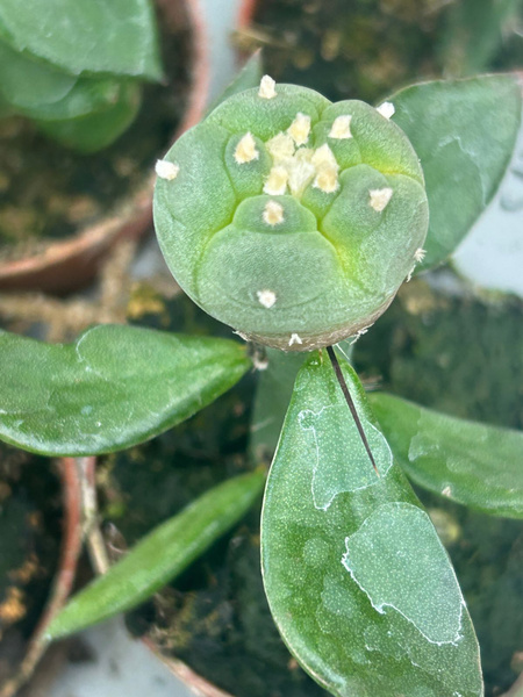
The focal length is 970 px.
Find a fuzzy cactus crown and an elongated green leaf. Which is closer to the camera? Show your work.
Fuzzy cactus crown: pixel (292, 215), depth ~ 8.2 cm
Elongated green leaf: pixel (160, 555), depth ~ 10.7 cm
Compare the depths: 8.2 < 10.7
Closer to the camera: fuzzy cactus crown
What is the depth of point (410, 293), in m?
0.139
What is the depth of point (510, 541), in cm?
12.9
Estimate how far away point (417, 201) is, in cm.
8.4
